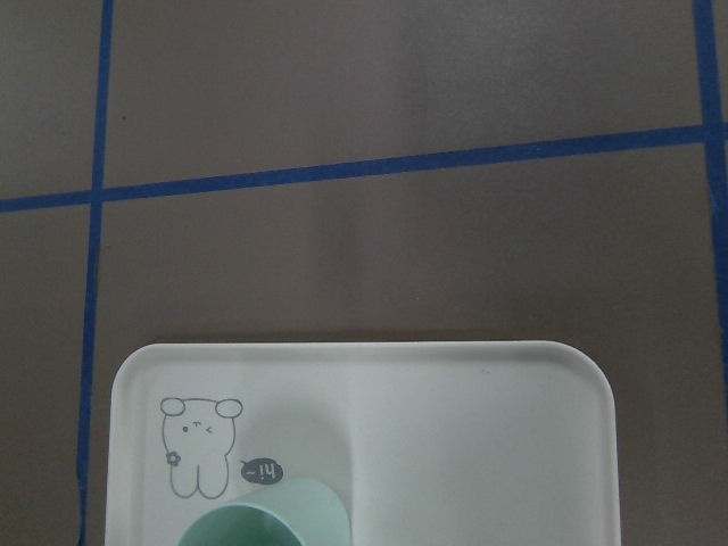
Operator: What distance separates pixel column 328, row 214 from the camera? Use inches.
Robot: 13.5 inches.
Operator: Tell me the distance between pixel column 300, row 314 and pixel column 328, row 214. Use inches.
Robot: 2.7 inches.
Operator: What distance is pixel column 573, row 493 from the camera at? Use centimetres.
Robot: 28.7 centimetres.
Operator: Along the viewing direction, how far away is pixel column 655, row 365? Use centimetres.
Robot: 28.7 centimetres.
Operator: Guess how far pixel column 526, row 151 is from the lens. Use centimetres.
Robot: 31.6 centimetres.
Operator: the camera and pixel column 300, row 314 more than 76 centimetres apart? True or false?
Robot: False.
